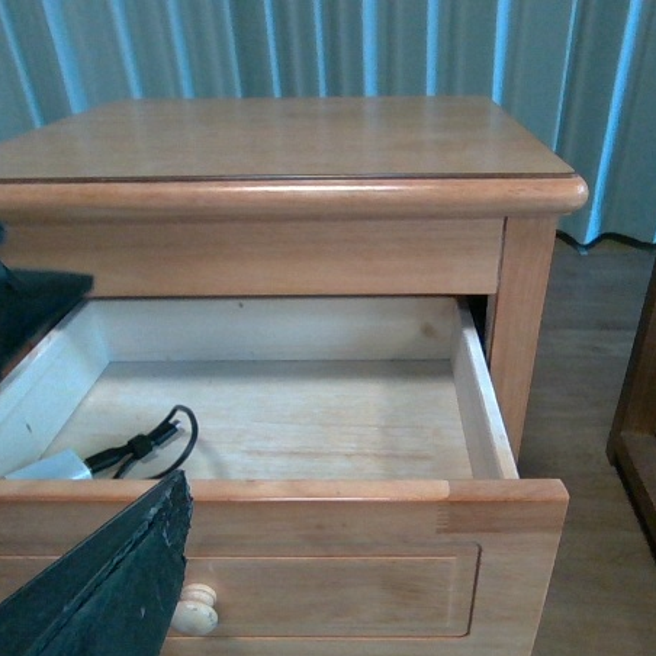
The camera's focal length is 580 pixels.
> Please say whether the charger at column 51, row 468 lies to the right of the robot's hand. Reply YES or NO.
NO
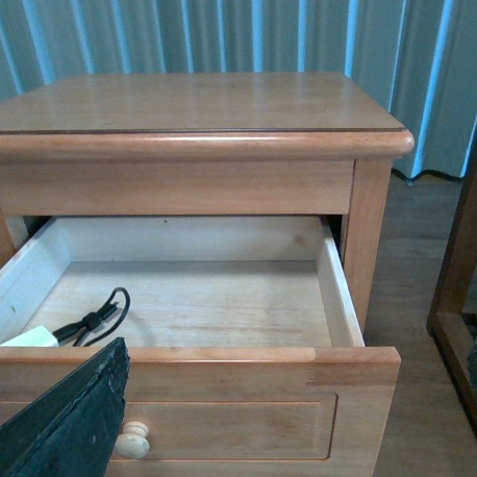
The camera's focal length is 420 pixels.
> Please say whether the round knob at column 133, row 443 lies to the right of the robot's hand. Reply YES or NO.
NO
